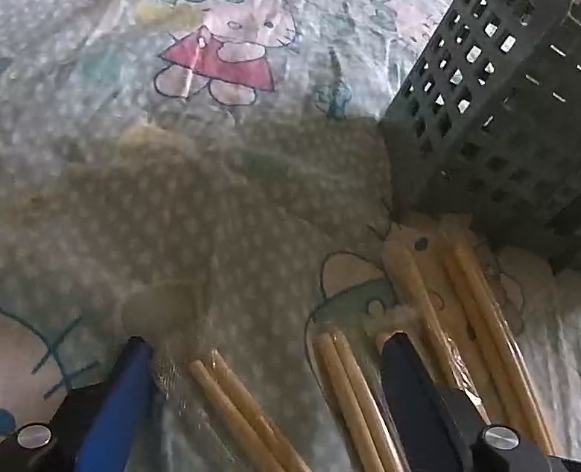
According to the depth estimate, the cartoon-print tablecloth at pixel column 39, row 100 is 14.2 cm from the camera.
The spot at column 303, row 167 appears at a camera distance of 17.3 cm.
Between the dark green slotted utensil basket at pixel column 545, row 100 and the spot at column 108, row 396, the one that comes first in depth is the spot at column 108, row 396.
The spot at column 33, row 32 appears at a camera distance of 15.8 cm.
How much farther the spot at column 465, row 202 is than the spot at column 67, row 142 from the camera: 4.7 cm.
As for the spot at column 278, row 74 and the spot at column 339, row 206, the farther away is the spot at column 278, row 74.
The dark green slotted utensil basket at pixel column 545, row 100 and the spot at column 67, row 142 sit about 16.4 cm from each other.
